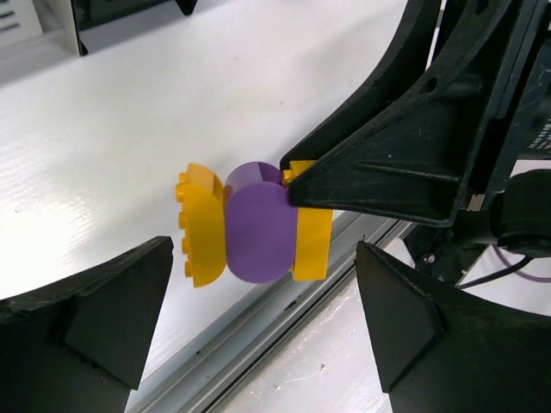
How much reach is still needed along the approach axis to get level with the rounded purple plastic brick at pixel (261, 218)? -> 2.5 centimeters
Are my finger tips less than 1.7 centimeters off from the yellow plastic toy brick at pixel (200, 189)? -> Nope
